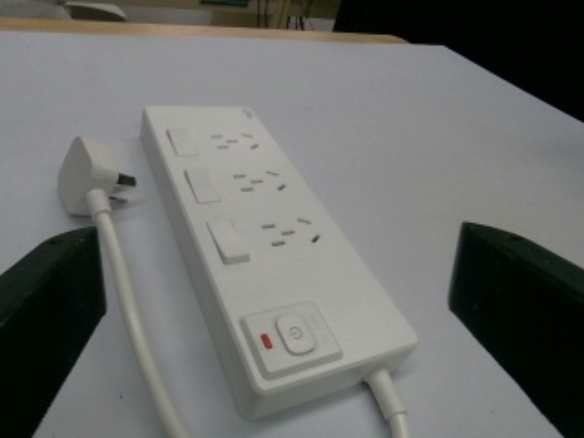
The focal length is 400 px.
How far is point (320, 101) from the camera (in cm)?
41.3
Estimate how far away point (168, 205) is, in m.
0.238
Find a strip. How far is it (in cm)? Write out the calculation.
Pixel: (272, 247)
Endpoints: (198, 301), (350, 245)
Size in the image = √((350 − 198)² + (301 − 245)²) = 162 px
Actual size ≈ 8.9 cm
Distance from the camera = focal length × actual size / size in the image = 400 × 8.9 / 162 = 22.0 cm
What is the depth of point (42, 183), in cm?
24.0
